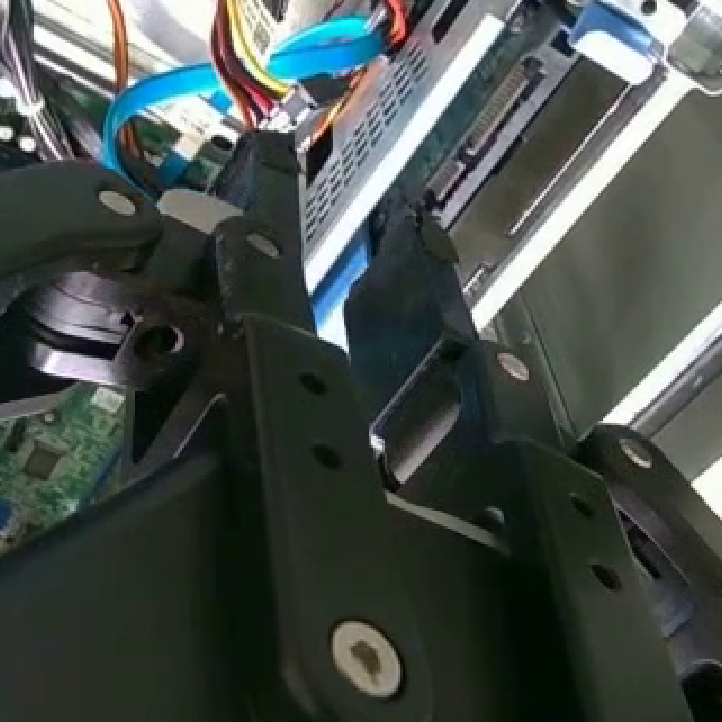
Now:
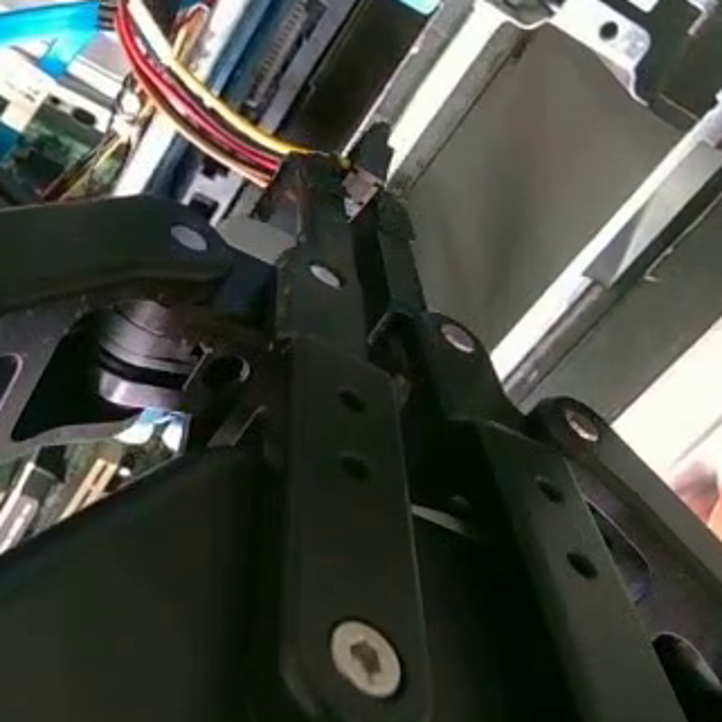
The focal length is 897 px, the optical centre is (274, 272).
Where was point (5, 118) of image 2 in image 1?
[178, 148]
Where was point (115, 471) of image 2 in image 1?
hidden
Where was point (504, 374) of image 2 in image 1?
[671, 379]
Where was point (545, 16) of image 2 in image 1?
out of view
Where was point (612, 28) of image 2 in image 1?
out of view
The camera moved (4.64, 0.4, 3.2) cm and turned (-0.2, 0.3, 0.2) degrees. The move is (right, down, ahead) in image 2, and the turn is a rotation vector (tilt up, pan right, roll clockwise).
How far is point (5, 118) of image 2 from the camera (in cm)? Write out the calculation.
Match in image 1: (178, 148)
Lens distortion: small
Without the rotation = (178, 148) rotated by (0.2, -0.3, -0.2) degrees = (173, 145)
Disparity in x = 173 - 5 = 168 px
Pixels from centre = 173 - 274 = -101 px
Depth = (focal length × move right - pixels from centre × move ahead) / disparity = (897 × 4.64 - (-101) × 3.2) / 168 = (4162.08 - (-323.2)) / 168 = 4485.28 / 168 = 26.7 cm
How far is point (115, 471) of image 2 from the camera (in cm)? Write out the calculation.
Match in image 1: hidden, so can't triangulate
Depth ≈ 38.4 cm
